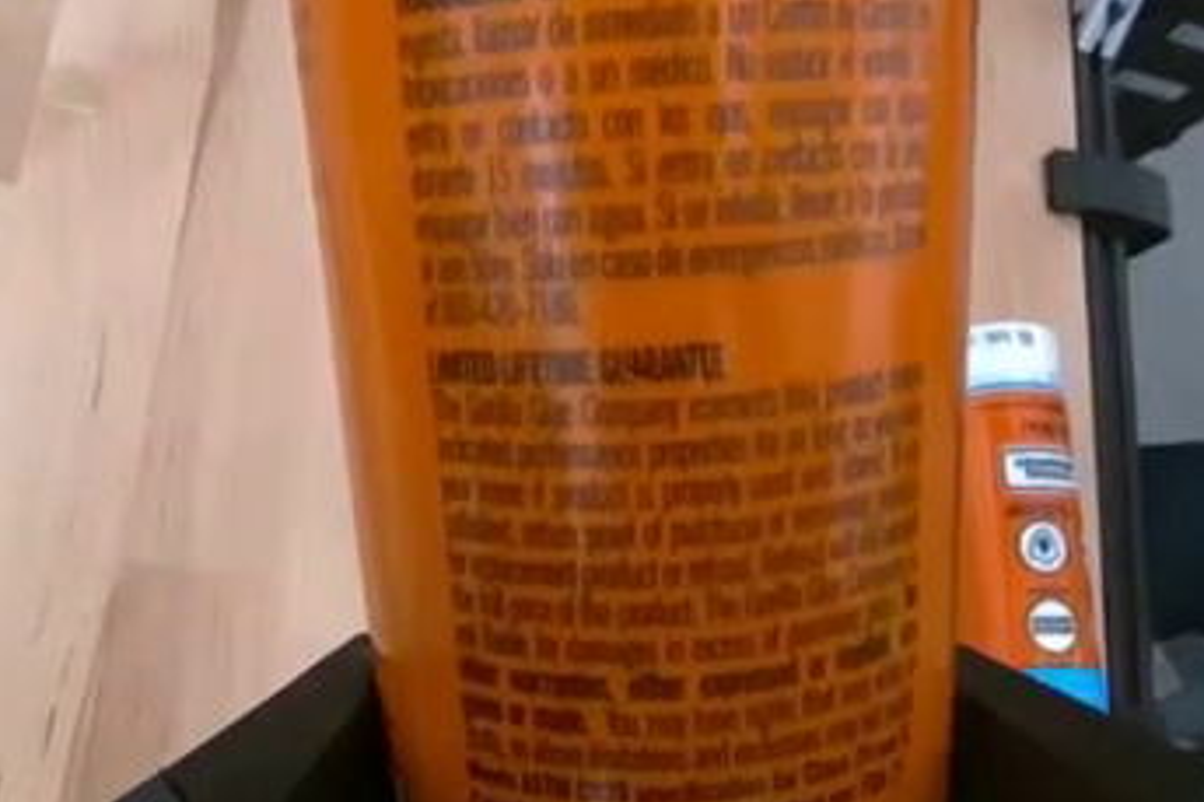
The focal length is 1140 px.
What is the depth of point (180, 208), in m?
0.339
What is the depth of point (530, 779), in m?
0.080
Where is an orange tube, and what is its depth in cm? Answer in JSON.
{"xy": [638, 43], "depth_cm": 6.9}
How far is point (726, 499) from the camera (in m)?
0.075
